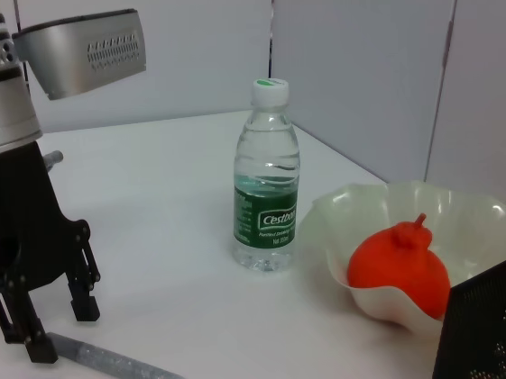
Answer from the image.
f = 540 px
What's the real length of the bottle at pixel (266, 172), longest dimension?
Approximately 7.0 inches.
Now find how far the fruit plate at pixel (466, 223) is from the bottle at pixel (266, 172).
Approximately 8.3 inches.
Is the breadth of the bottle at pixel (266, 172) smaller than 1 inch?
No.
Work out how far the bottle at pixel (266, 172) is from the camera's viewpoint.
Approximately 18.7 inches.
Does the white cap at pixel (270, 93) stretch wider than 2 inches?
No.
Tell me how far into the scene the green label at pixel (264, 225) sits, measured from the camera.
Approximately 19.3 inches.
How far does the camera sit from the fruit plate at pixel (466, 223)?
Approximately 21.0 inches.
